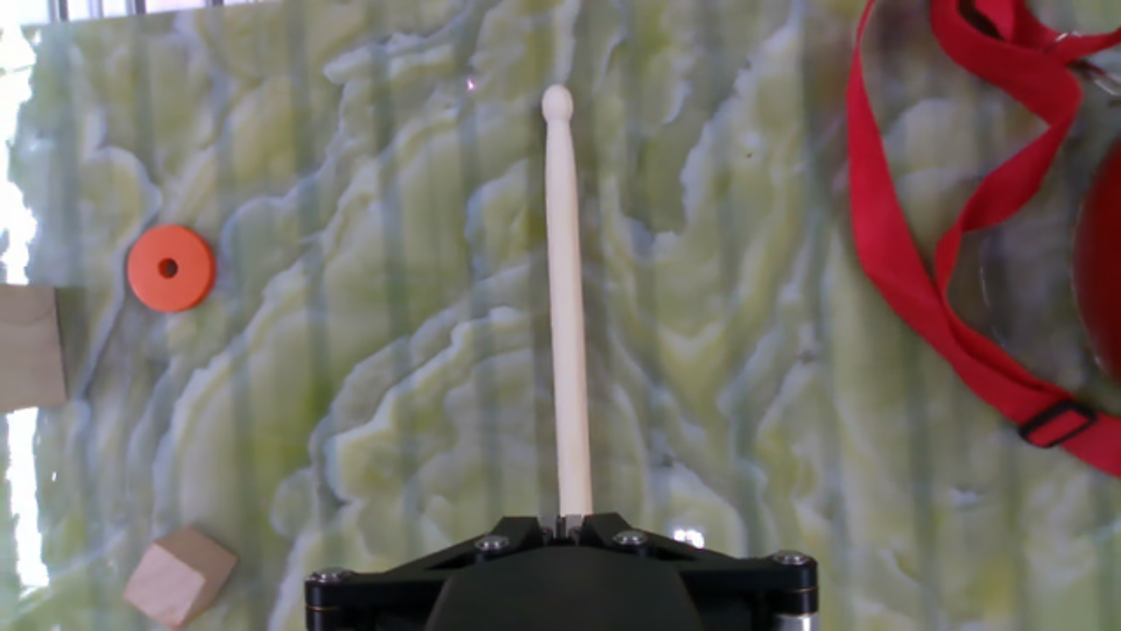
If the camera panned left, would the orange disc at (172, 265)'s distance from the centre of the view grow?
no
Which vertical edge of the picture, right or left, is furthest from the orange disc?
right
